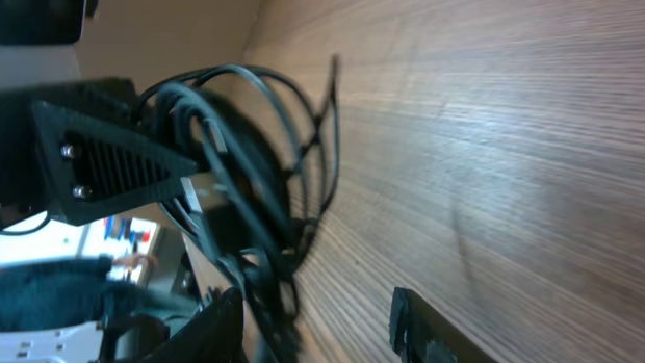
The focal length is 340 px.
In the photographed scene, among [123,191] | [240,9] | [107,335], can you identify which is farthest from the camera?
[240,9]

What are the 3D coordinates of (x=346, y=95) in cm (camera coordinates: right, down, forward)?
(3.0, -10.5, 40.9)

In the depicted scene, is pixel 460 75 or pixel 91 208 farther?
pixel 460 75

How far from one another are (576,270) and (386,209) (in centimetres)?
15.0

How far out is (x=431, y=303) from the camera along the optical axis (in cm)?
24.3

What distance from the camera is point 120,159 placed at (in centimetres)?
15.6

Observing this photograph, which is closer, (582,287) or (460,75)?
(582,287)

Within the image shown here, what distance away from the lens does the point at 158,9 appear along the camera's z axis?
772 mm

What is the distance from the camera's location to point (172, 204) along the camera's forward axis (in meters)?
0.164

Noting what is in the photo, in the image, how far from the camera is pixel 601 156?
0.592 feet

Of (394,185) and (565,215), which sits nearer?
(565,215)

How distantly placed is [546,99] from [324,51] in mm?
342

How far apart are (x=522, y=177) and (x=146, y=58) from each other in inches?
33.17

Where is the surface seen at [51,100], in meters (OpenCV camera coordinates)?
(-0.119, -0.036, 0.146)

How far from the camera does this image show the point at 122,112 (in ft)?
0.528

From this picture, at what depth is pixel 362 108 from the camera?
1.231 feet

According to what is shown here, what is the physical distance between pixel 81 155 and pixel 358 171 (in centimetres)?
24.7

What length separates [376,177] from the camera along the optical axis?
1.073 ft

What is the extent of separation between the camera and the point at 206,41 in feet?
2.748

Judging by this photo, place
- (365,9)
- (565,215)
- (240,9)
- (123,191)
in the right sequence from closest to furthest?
(123,191)
(565,215)
(365,9)
(240,9)

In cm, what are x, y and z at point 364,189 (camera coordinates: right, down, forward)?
(4.2, 0.8, 33.5)

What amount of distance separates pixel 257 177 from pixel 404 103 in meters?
0.234

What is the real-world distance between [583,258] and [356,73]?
301 mm
